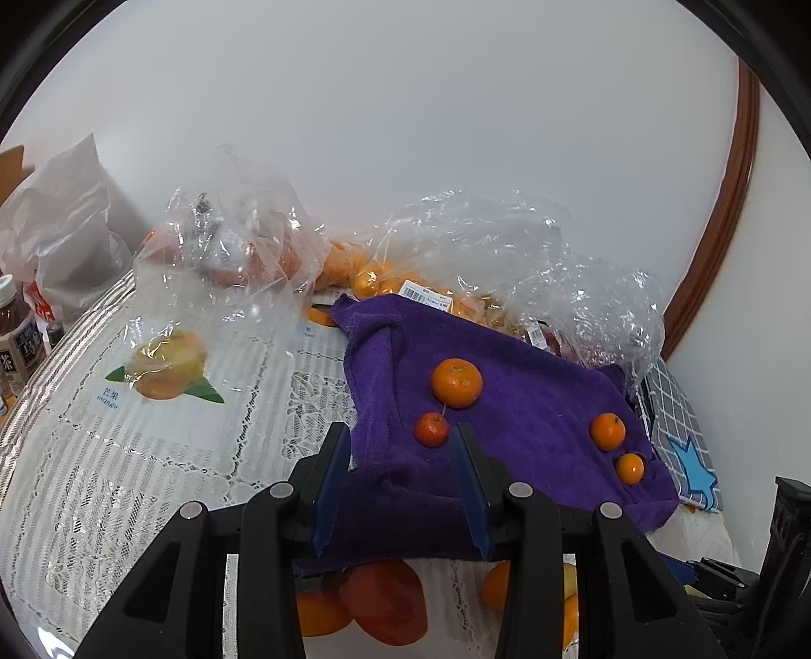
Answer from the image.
farther item, the purple towel @ (536, 408) vs the large orange @ (457, 383) = purple towel
required jaw opening for the large orange @ (457, 383) (mm) = 41
